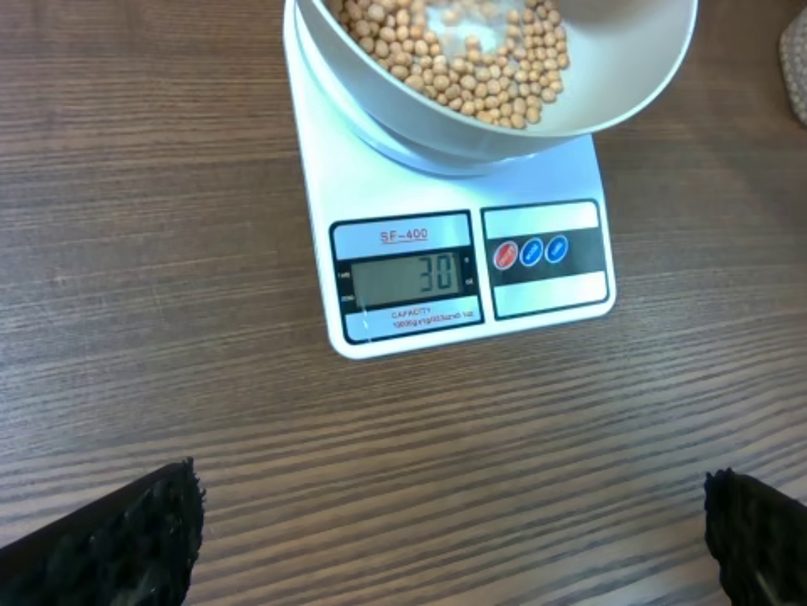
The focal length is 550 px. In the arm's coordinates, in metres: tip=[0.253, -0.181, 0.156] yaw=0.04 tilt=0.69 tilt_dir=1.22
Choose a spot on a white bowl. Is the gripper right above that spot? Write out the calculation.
White bowl: pixel (627, 34)
Where the gripper would land: (353, 436)
Gap right in the image ~ 0.105 m
Gap up in the image ~ 0.180 m
Image right, in the arm's axes = (cos(yaw), sin(yaw)) = (cos(0.04), sin(0.04)) = (0.999, 0.040)
Image up, in the arm's axes = (-sin(yaw), cos(yaw)) = (-0.040, 0.999)
Move = gap right * image right + gap up * image up = 0.105 * (0.999, 0.040) + 0.180 * (-0.040, 0.999) = (0.098, 0.184) m
Goal = tip + move = (0.253, -0.181) + (0.098, 0.184) = (0.351, 0.003) m
Distance to move = sqrt(0.098**2 + 0.184**2) = 0.208 m
Lined up (within 0.02 m)? 0.208 >= 0.02, so no
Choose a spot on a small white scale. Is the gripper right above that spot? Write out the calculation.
Small white scale: pixel (463, 249)
Where the gripper would land: (353, 436)
Gap right in the image ~ 0.046 m
Gap up in the image ~ 0.087 m
Image right, in the arm's axes = (cos(yaw), sin(yaw)) = (cos(0.04), sin(0.04)) = (0.999, 0.040)
Image up, in the arm's axes = (-sin(yaw), cos(yaw)) = (-0.040, 0.999)
Move = gap right * image right + gap up * image up = 0.046 * (0.999, 0.040) + 0.087 * (-0.040, 0.999) = (0.042, 0.089) m
Goal = tip + move = (0.253, -0.181) + (0.042, 0.089) = (0.295, -0.092) m
Distance to move = sqrt(0.042**2 + 0.089**2) = 0.098 m
Lined up (within 0.02 m)? 0.098 >= 0.02, so no
